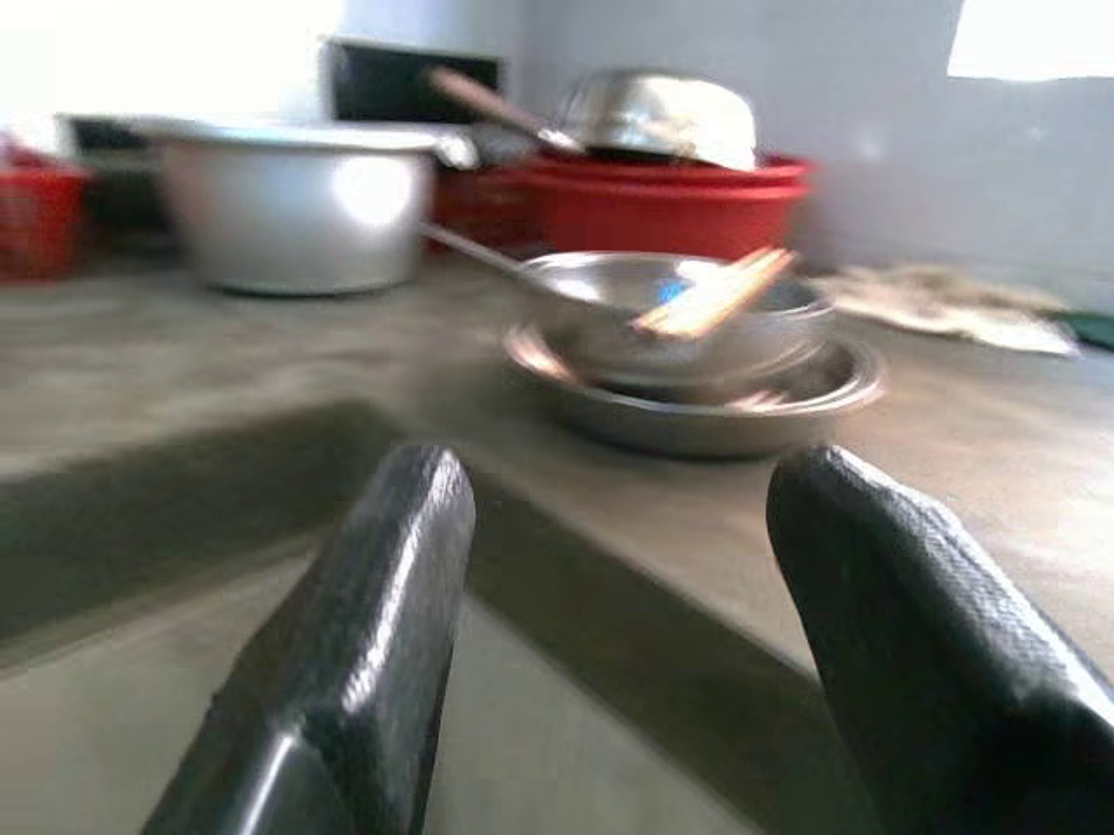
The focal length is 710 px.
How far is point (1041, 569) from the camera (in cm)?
25.4
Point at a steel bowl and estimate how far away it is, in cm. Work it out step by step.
Position in the image: (648, 112)
Endpoints: (564, 104), (754, 126)
Apparent span = √((754 - 564)² + (126 - 104)²) = 191 px
True span ≈ 17.3 cm
Distance from the camera = focal length · true span / apparent span = 710 · 17.3 / 191 = 64.3 cm
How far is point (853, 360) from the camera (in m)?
0.363
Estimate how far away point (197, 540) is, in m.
0.342
